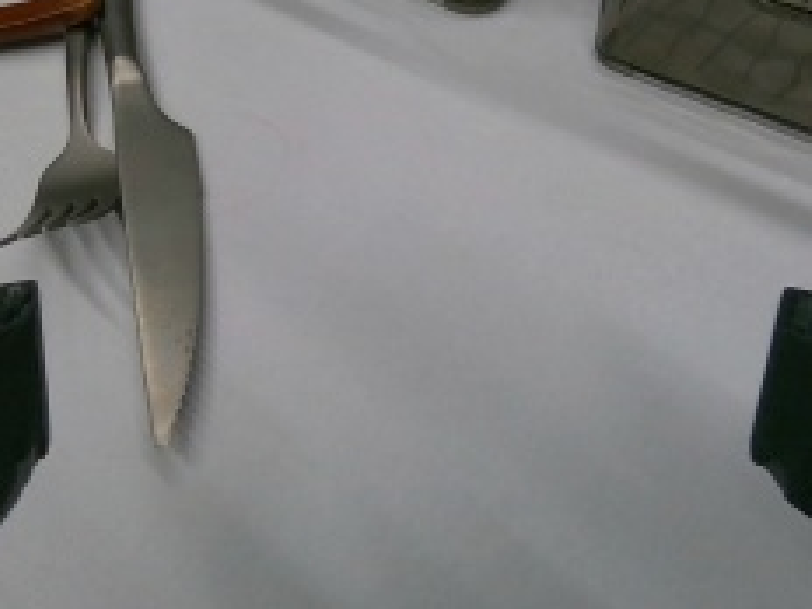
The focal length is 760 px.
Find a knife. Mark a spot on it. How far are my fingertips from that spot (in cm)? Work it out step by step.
Where the fingertips would meet: at (381, 296), depth ~ 11.2 cm
Knife: at (155, 141), depth ~ 20.5 cm
Forward = object depth - fingertip depth = 20.5 - 11.2 = 9.3 cm
Right of the fingertips ~ -5.3 cm
Down from the fingertips ~ -3.6 cm
Straight-line distance = sqrt(forward**2 + right**2 + down**2) = sqrt(9.3**2 + (-5.3)**2 + (-3.6)**2) = 11.3 cm
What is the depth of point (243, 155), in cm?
20.2
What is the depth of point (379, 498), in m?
0.138
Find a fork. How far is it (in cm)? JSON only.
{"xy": [78, 194], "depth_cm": 19.6}
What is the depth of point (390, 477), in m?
0.140
